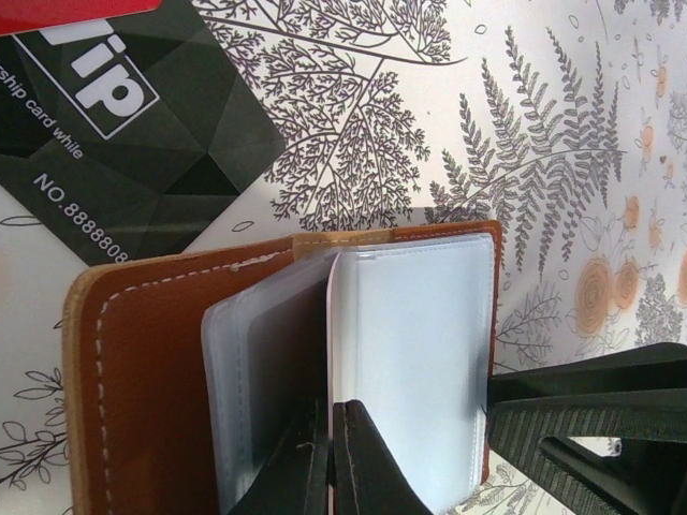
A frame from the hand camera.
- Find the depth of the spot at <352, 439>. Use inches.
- 2.9 in
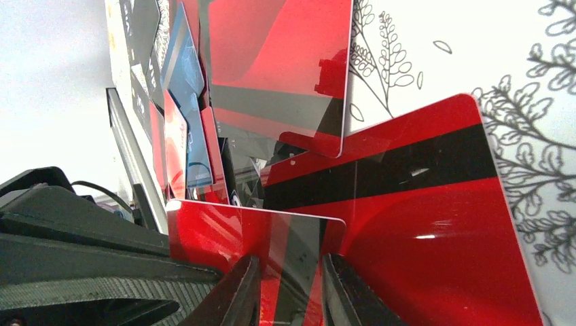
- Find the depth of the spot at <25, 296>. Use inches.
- 3.2 in
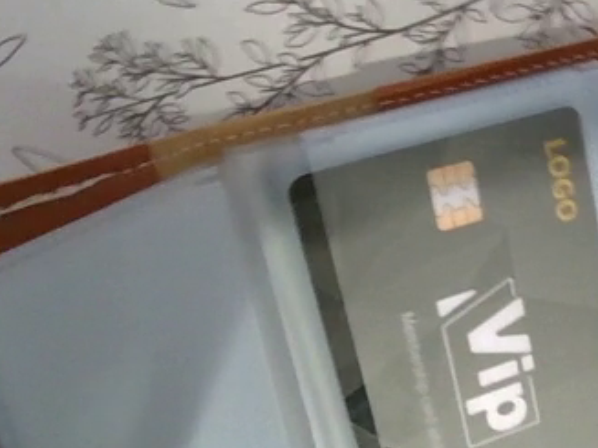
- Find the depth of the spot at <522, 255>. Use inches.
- 5.5 in
